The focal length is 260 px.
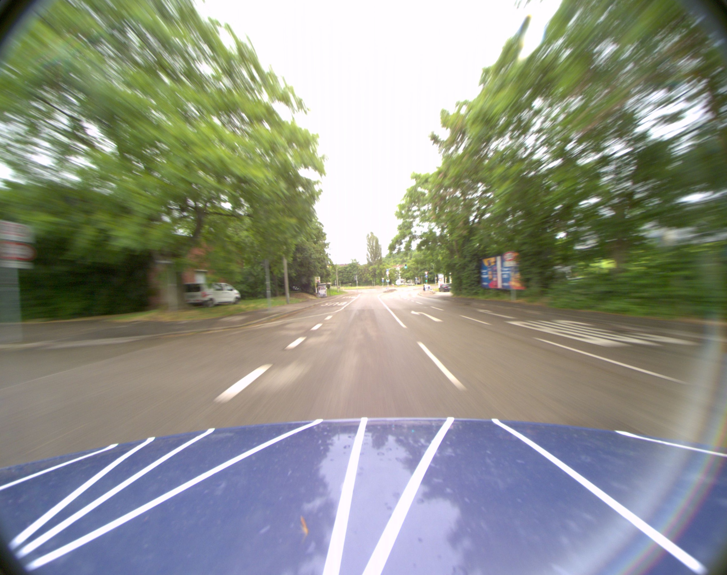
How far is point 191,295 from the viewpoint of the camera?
17.8 meters

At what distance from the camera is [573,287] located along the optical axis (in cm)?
1111

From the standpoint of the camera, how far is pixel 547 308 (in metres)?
12.8

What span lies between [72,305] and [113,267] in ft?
8.29

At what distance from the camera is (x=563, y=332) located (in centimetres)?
811

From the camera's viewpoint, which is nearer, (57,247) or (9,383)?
(9,383)

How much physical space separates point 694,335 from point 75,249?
2236 cm

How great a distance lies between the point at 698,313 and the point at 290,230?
542 inches

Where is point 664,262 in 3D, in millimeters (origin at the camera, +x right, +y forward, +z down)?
(9021, 7698, -842)

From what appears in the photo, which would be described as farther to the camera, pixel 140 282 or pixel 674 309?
pixel 140 282

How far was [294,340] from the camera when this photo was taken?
814 cm

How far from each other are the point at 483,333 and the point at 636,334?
13.3 feet

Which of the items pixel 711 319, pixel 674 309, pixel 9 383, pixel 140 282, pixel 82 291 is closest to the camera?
pixel 9 383

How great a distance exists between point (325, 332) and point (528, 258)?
1252cm

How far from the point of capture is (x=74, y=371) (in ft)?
18.1

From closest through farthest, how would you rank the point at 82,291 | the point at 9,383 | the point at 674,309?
the point at 9,383, the point at 674,309, the point at 82,291

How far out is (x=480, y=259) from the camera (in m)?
23.6

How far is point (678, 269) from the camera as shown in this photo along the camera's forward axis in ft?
24.9

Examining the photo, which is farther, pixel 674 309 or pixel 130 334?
pixel 130 334

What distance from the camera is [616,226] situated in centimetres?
930

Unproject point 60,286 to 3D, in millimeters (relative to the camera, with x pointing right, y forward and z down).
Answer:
(-14474, 12130, -189)

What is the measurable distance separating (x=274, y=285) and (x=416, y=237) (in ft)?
57.9

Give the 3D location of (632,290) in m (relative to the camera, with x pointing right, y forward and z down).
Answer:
(9.02, 8.61, 0.00)
